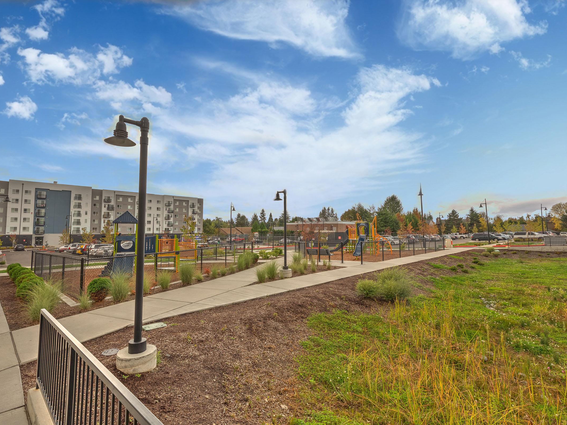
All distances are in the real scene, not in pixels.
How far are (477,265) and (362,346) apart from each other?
21275mm

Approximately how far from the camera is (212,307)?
7.65 metres

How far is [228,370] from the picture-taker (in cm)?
458

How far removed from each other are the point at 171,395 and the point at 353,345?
381 centimetres

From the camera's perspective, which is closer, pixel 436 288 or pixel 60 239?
pixel 436 288

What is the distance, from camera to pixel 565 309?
979 centimetres

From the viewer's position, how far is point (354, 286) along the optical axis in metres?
11.5

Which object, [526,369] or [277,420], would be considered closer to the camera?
[277,420]

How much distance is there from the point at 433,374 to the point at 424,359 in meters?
0.91

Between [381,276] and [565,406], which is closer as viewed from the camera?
[565,406]

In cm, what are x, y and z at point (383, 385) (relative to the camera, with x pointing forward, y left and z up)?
(482, -159, -276)

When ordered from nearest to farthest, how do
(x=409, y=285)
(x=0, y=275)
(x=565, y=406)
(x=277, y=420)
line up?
(x=277, y=420), (x=565, y=406), (x=409, y=285), (x=0, y=275)

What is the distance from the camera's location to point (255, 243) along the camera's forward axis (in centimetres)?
5456

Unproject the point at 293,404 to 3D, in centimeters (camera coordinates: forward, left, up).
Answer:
(410, -13, -265)

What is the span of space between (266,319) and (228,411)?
3.06 metres

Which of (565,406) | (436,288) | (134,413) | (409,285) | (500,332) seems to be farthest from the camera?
(436,288)

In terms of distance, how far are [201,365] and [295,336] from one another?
2402 millimetres

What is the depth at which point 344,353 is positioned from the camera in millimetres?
5825

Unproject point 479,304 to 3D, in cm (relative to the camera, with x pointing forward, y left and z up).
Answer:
(1149, -734, -345)

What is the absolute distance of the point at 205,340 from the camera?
5293mm

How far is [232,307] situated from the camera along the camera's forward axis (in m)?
7.73

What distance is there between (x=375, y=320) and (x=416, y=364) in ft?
8.24

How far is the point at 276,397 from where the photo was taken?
165 inches
